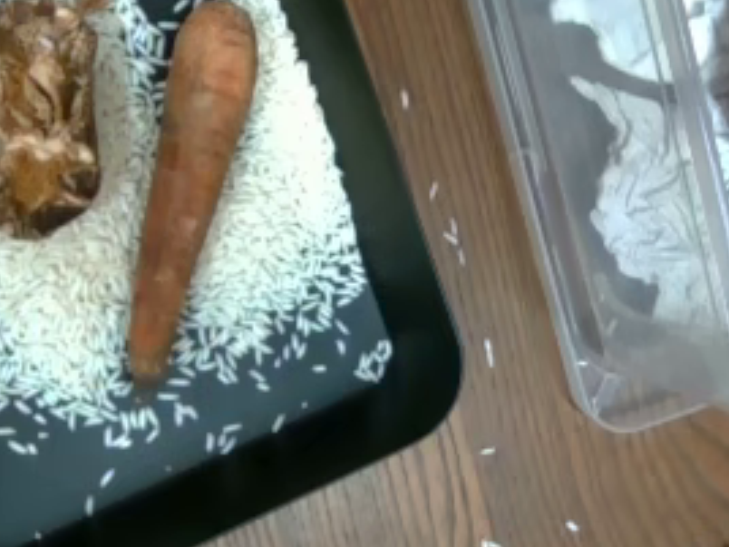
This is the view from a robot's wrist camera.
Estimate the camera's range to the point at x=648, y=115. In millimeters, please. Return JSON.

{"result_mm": 329}

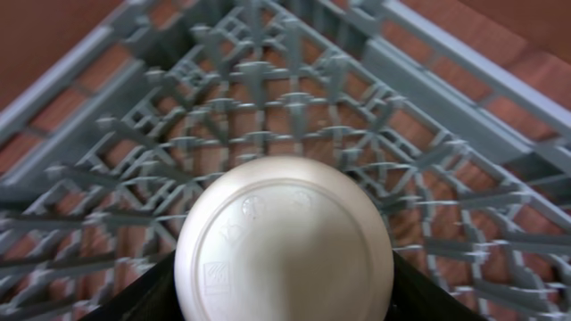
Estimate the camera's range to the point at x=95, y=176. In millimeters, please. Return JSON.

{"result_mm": 289}

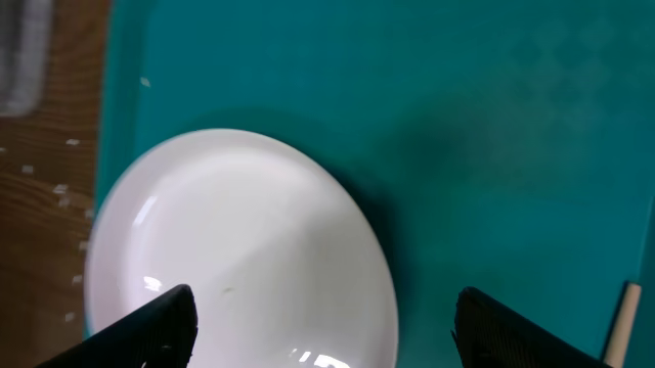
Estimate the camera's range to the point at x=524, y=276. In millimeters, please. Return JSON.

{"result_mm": 152}

